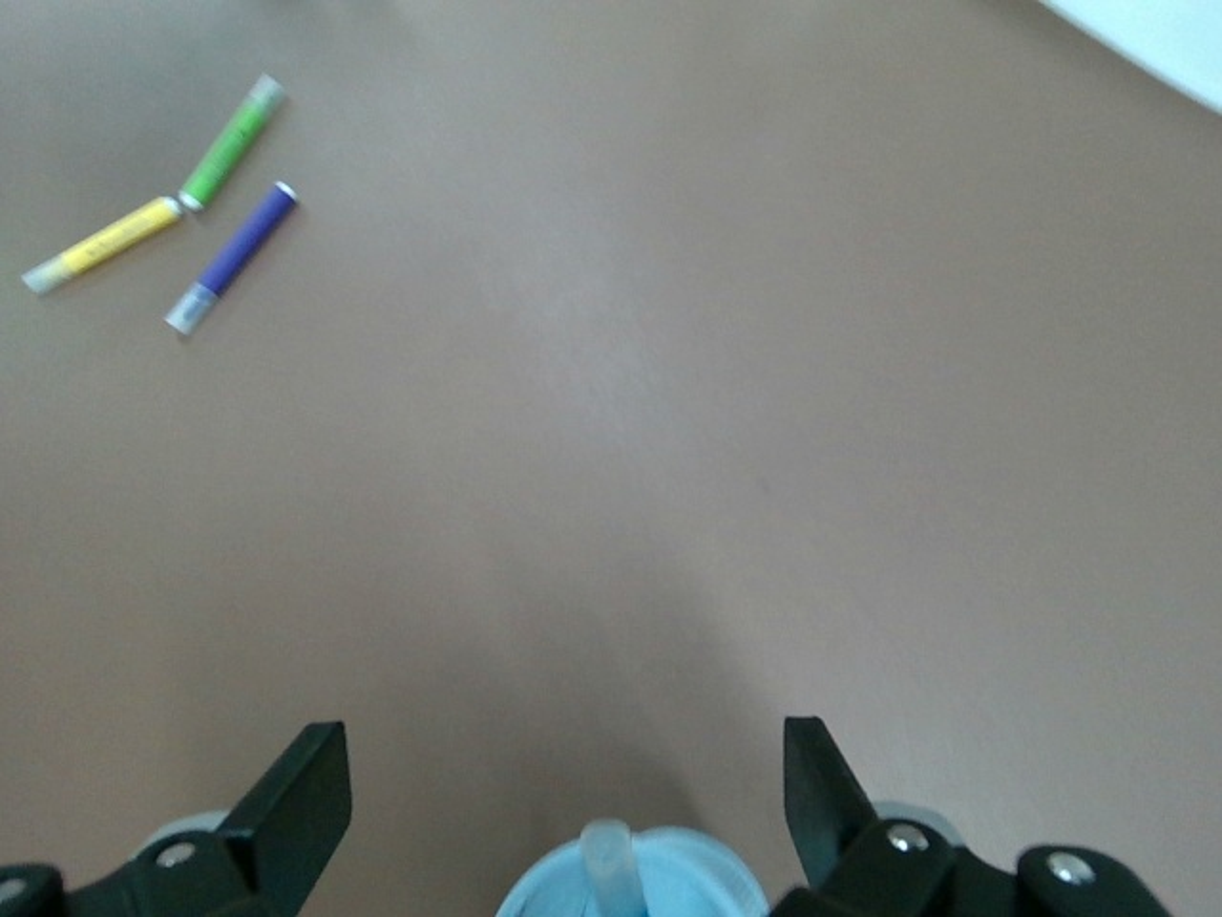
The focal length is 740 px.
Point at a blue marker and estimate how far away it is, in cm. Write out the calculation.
Pixel: (239, 253)
Opposite edges: (175, 327), (290, 189)
Span in pixels = √((290 − 175)² + (327 − 189)²) = 180 px
Real span ≈ 13.1 cm
Distance from the camera = focal length × real span ÷ span in pixels = 740 × 13.1 ÷ 180 = 53.9 cm
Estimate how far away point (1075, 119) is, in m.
0.41
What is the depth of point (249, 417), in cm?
47.0
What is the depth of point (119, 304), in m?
0.55
